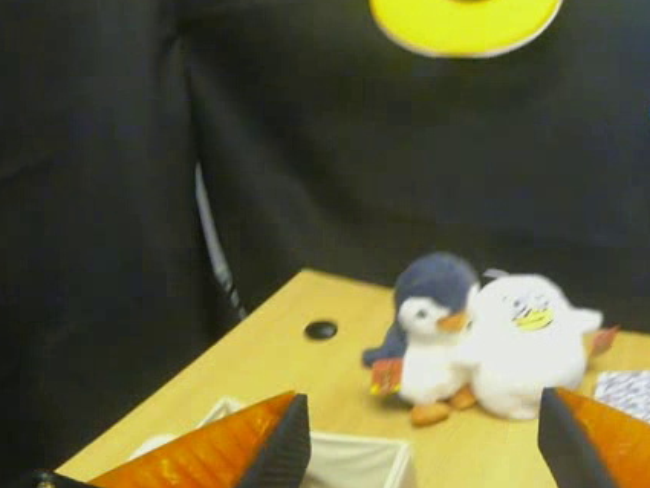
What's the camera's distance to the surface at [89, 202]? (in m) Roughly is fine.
Maybe 0.97 m.
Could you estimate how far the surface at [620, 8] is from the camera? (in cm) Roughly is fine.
Around 45 cm.
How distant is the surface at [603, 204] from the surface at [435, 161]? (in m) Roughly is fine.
0.26 m or so.
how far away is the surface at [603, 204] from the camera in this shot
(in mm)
Close to 585 mm.
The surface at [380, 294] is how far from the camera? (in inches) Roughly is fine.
About 36 in from the camera.
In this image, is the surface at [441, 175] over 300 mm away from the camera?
Yep
